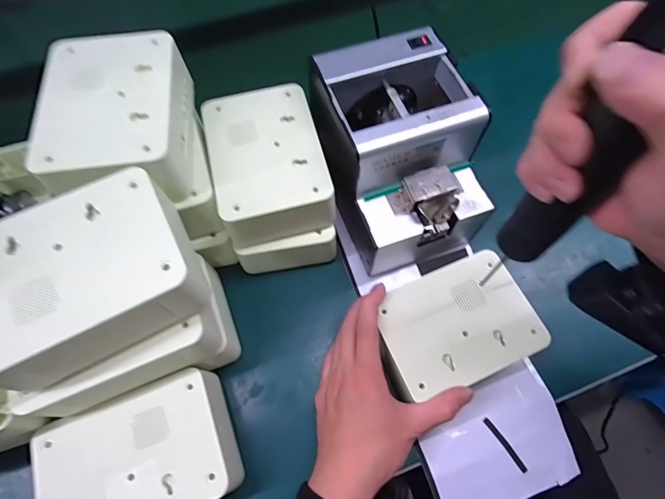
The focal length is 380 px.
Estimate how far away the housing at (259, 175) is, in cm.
37.4
